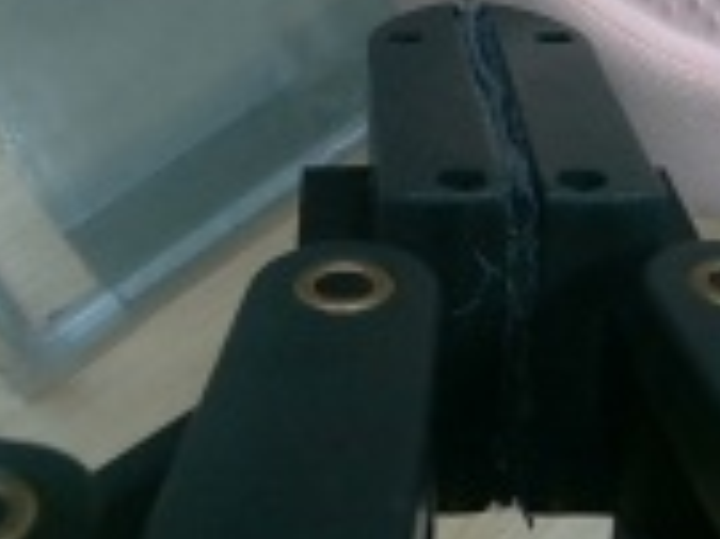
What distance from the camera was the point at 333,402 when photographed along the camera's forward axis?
0.07 meters

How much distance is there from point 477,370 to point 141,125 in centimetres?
25.2

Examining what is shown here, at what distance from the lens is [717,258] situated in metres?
0.08

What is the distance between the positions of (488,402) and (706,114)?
60 millimetres

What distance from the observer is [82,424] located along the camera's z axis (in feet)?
1.01

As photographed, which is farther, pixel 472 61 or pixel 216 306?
pixel 216 306

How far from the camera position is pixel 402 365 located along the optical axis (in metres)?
0.07

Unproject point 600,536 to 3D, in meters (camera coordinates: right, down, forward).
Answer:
(0.062, 0.068, 0.307)

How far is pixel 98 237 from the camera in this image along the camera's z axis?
0.32 m

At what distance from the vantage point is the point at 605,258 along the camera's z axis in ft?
0.29

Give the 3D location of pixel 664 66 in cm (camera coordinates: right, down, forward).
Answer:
(3.6, -2.4, 13.4)

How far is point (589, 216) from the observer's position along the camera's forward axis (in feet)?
0.29

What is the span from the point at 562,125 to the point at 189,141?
0.784 feet

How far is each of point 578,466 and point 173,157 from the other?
0.814 ft

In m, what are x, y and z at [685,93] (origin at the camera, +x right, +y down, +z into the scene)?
(0.038, -0.021, 0.134)

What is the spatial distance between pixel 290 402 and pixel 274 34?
0.916ft

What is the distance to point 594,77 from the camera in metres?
0.11

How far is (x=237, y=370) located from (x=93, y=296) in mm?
244

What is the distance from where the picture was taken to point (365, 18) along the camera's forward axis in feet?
1.11
